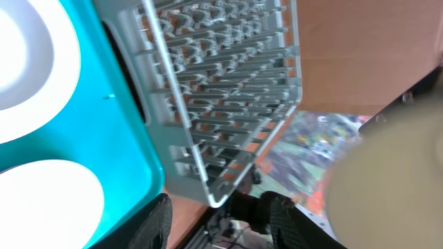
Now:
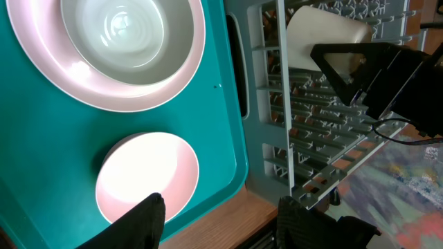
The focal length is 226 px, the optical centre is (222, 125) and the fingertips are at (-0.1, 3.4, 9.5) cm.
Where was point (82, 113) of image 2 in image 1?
out of view
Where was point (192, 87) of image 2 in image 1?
[76, 102]
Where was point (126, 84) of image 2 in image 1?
out of view
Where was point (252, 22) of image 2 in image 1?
[128, 26]
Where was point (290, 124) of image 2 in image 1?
[188, 123]
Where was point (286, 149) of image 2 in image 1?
[190, 147]
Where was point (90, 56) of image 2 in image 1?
out of view
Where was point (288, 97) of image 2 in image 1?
[180, 96]
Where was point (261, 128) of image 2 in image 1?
[164, 131]
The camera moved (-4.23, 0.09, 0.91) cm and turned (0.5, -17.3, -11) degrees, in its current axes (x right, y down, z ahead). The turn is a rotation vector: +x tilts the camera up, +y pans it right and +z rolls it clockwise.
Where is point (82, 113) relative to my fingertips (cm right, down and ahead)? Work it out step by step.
Match in image 1: out of view, so can't triangulate
Depth ≈ 24.4 cm
Right of the camera ≈ -15.3 cm
Down from the camera ≈ -1.3 cm
From the fingertips = (right, down, depth) - fingertips = (-15.3, -1.3, 24.4) - (-0.1, 3.4, 9.5) = (-15.2, -4.7, 14.9) cm
Would the fingertips close on that exact spot? no
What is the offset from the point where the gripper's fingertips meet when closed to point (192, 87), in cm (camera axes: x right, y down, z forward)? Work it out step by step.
Match in image 1: (76, 102)
Lens distortion: small
Without the rotation = (76, 102) rotated by (-0.5, 17.3, 11) degrees = (164, 89)
Disparity in x = 164 - 192 = -28 px
Pixels from centre = 164 - 222 = -58 px
Depth = (focal length · move right - pixels from centre · move ahead) / disparity = (226 · (-4.23) - (-58) · 0.91) / (-28) = (-955.98 - (-52.78)) / (-28) = -903.2 / (-28) = 32.3 cm
Right of the camera = (x - centre x) · depth / focal length = (192 - 222) · 32.3 / 226 = -4.3 cm
Down from the camera = (y - centre y) · depth / focal length = (87 - 125) · 32.3 / 226 = -5.4 cm
From the fingertips = (right, down, depth) - fingertips = (-4.3, -5.4, 32.3) - (-0.1, 3.4, 9.5) = (-4.2, -8.8, 22.8) cm
Would the fingertips close on that exact spot? no
